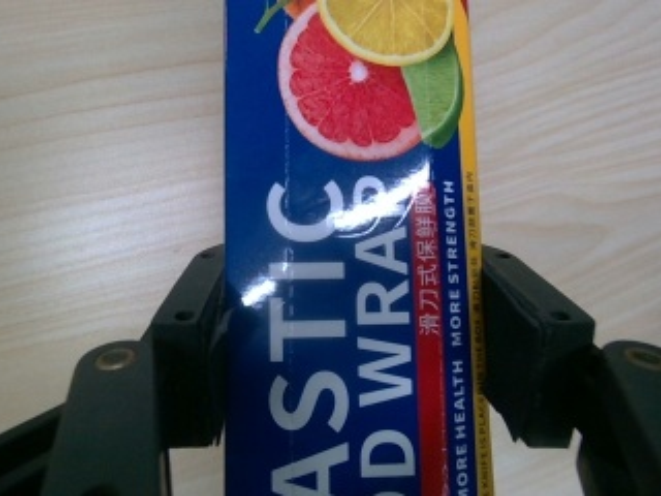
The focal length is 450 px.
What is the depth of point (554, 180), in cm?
24.3
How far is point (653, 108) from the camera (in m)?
0.260
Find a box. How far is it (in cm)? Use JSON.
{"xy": [358, 410], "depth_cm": 8.3}
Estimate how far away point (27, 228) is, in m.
0.188
